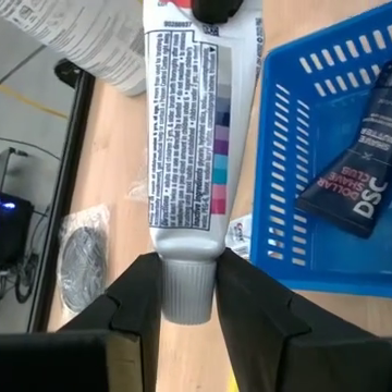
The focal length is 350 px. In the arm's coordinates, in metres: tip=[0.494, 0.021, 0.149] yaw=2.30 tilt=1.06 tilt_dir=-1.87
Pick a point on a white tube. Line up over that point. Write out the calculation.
White tube: pixel (184, 131)
Spot straight below the gripper: (186, 260)
Offset right in the picture ≈ 0.020 m
Offset up in the picture ≈ 0.025 m
Picture right, in the arm's axes = (cos(yaw), sin(yaw)) = (cos(2.30), sin(2.30)) = (-0.666, 0.746)
Picture up, in the arm's axes = (-sin(yaw), cos(yaw)) = (-0.746, -0.666)
Move = offset right × picture right + offset up × picture up = 0.020 × (-0.666, 0.746) + 0.025 × (-0.746, -0.666) = (-0.032, -0.002) m
Target = tip + move = (0.494, 0.021) + (-0.032, -0.002) = (0.462, 0.019) m
Length of the move = √((-0.032)² + (-0.002)²) = 0.032 m
Already lined up (within 0.02 m)? 0.032 ≥ 0.02, so no
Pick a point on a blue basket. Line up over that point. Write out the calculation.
Blue basket: pixel (315, 99)
Spot straight below the gripper: (186, 260)
Offset right in the picture ≈ 0.022 m
Offset up in the picture ≈ 0.146 m
Picture right, in the arm's axes = (cos(yaw), sin(yaw)) = (cos(2.30), sin(2.30)) = (-0.666, 0.746)
Picture up, in the arm's axes = (-sin(yaw), cos(yaw)) = (-0.746, -0.666)
Move = offset right × picture right + offset up × picture up = 0.022 × (-0.666, 0.746) + 0.146 × (-0.746, -0.666) = (-0.124, -0.081) m
Target = tip + move = (0.494, 0.021) + (-0.124, -0.081) = (0.370, -0.060) m
Length of the move = √((-0.124)² + (-0.081)²) = 0.148 m
Already lined up (within 0.02 m)? 0.148 ≥ 0.02, so no
